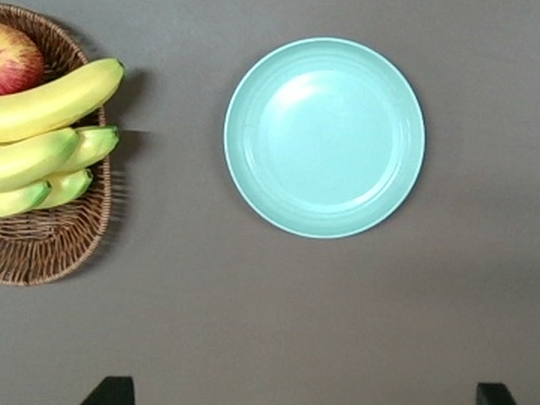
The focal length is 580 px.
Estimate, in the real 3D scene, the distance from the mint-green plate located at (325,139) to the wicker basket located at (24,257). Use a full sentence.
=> The distance from the mint-green plate to the wicker basket is 339 millimetres.
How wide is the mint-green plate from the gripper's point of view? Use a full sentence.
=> Side to side, the width of the mint-green plate is about 200 millimetres.
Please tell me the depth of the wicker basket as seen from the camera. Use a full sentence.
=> In camera coordinates, the wicker basket has a depth of 605 millimetres.
